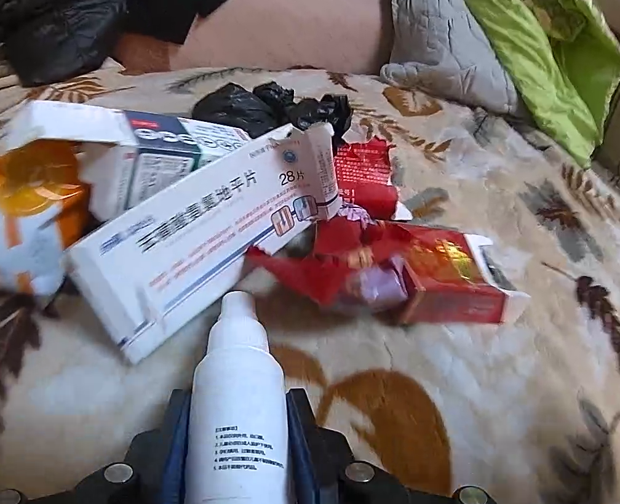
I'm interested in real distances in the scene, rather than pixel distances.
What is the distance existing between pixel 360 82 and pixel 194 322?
501 mm

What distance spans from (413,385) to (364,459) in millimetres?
42

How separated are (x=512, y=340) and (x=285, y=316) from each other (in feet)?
0.421

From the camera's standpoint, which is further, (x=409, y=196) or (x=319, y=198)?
(x=409, y=196)

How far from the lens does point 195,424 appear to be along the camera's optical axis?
89 millimetres

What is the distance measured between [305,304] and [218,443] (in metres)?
0.099

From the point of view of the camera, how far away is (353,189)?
0.233 meters

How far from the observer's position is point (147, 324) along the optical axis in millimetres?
125

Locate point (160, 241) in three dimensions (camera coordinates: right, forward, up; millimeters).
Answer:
(-52, 126, 4)

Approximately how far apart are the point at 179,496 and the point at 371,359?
0.340 feet

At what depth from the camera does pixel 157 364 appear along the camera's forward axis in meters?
0.133

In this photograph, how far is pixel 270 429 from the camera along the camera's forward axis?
8.9 cm

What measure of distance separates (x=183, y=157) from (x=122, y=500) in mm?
127

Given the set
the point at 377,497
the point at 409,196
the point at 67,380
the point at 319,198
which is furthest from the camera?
the point at 409,196

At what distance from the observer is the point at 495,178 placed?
35.4 cm

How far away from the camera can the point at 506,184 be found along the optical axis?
351mm

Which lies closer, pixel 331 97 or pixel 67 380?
pixel 67 380

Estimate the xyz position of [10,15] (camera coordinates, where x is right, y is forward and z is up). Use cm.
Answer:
(-35.7, 30.2, 33.3)

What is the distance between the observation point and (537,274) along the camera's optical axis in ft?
0.816

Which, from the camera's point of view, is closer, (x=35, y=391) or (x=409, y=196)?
(x=35, y=391)

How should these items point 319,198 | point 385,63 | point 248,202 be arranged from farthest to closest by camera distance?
point 385,63
point 319,198
point 248,202

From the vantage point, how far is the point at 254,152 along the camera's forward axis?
0.499 ft

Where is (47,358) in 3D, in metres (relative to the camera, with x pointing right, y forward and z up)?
(-0.103, 0.120, -0.040)
